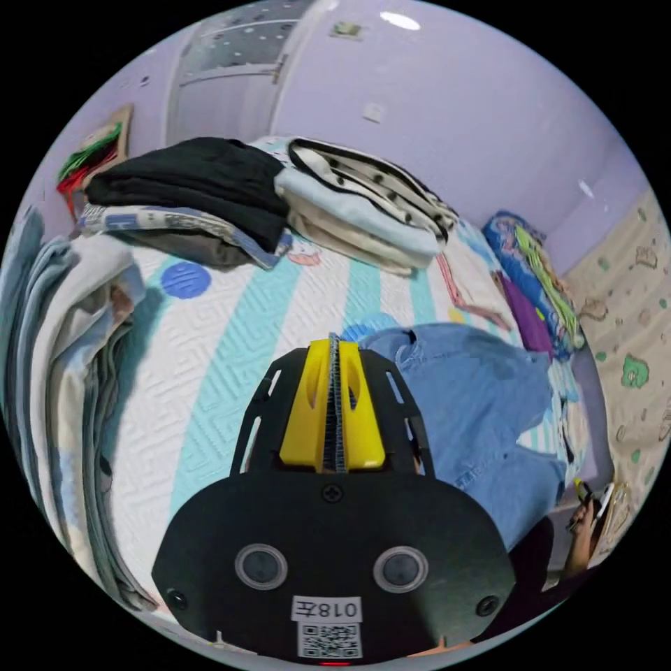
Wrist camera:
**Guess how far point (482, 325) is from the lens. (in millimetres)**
Approximately 532 mm.

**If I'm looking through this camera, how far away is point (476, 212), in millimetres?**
That's 1214 mm.

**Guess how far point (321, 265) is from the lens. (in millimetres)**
Around 374 mm.

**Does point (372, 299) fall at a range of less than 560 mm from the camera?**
yes

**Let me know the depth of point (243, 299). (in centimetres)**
Approximately 27.3 cm.

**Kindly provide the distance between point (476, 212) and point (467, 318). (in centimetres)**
~149.7 cm

